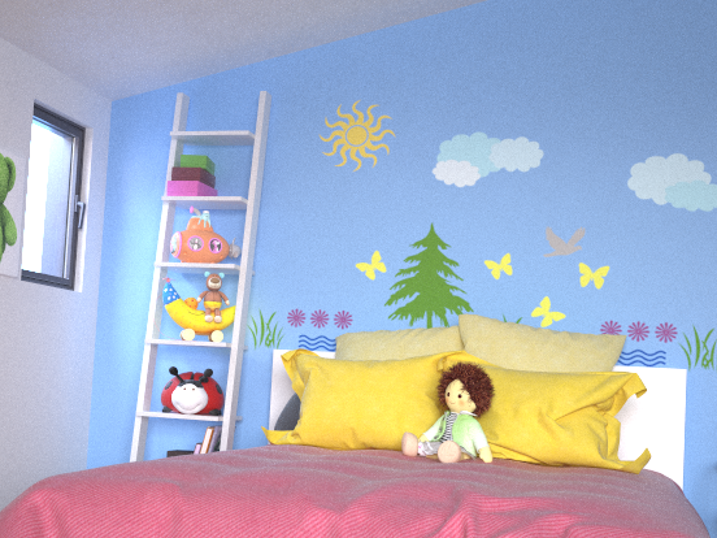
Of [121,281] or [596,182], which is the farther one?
[121,281]

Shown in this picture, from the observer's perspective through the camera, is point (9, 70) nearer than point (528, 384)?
No

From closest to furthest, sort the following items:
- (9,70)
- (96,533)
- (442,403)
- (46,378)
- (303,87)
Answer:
(96,533) → (442,403) → (9,70) → (46,378) → (303,87)

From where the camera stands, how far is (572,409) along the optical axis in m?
3.65

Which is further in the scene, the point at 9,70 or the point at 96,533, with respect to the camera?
the point at 9,70

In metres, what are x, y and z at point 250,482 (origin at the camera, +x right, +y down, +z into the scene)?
(-0.25, 0.48, 2.58)

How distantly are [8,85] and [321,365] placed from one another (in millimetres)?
1519

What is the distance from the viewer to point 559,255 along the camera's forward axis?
441 cm

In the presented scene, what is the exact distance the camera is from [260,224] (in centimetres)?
470

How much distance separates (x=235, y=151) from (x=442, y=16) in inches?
39.1

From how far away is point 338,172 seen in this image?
4.65m

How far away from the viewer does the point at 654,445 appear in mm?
4176

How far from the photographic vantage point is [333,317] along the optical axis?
4.58 m

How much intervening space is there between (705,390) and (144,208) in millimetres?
2338

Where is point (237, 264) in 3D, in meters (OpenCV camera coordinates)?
(-0.50, -0.02, 4.70)

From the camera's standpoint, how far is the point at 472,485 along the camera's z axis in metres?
2.56

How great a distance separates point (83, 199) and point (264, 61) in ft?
3.09

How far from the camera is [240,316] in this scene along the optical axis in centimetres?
444

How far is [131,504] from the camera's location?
2.47 meters

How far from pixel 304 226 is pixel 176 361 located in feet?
2.54

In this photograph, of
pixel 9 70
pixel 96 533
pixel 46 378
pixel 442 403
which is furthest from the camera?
pixel 46 378

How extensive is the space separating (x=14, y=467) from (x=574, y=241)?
226 cm

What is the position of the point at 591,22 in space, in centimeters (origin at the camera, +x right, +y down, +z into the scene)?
(88, -94, 448)
